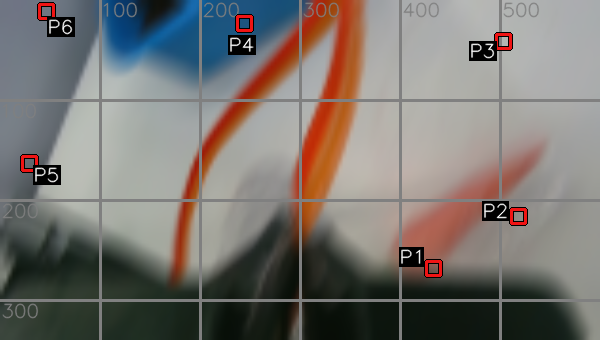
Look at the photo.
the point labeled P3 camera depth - 36 centimeters
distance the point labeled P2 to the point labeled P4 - 36 centimeters
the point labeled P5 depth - 65 centimeters
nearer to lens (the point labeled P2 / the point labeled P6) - the point labeled P2
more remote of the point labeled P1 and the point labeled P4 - the point labeled P4
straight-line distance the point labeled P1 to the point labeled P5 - 71 centimeters
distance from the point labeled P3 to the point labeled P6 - 71 centimeters
